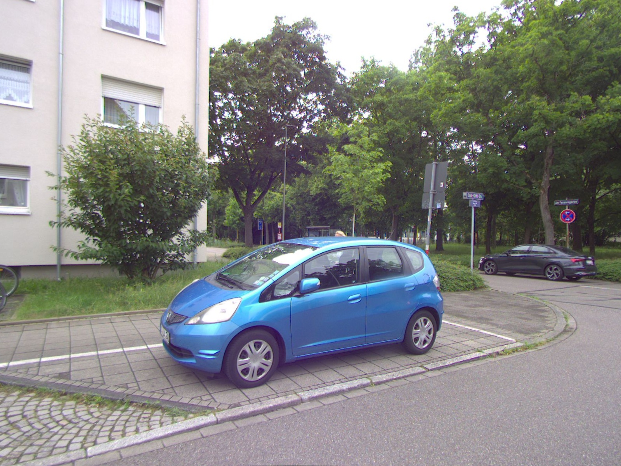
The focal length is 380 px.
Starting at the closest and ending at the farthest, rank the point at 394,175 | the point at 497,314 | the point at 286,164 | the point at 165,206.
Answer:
the point at 497,314 < the point at 165,206 < the point at 286,164 < the point at 394,175

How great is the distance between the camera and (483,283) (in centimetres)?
1279

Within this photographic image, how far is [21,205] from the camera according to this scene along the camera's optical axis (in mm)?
10058

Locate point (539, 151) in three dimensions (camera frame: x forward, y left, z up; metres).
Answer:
(19.38, -11.26, 3.86)

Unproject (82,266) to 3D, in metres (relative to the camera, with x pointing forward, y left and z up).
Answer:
(10.87, 6.64, -0.94)

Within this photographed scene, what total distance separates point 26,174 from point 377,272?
32.5 ft

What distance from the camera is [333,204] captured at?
43955mm

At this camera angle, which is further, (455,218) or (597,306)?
(455,218)

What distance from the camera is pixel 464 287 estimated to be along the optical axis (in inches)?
462

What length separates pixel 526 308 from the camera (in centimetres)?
867

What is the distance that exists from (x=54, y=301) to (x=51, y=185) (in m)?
3.28

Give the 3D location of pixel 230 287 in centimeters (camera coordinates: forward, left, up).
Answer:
(425, 90, -59)

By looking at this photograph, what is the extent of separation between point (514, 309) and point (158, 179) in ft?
27.6

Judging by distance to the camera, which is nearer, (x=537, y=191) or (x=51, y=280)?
(x=51, y=280)

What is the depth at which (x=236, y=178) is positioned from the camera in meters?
23.9

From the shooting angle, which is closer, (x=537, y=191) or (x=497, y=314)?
(x=497, y=314)

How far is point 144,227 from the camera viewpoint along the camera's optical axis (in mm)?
9498

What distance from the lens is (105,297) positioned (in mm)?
7164

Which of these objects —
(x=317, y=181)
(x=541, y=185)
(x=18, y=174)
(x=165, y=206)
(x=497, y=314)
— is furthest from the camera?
(x=317, y=181)

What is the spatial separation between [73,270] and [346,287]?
31.3 feet

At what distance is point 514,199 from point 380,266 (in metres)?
23.5

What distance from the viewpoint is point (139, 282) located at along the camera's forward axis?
337 inches

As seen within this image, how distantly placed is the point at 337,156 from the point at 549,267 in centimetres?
948
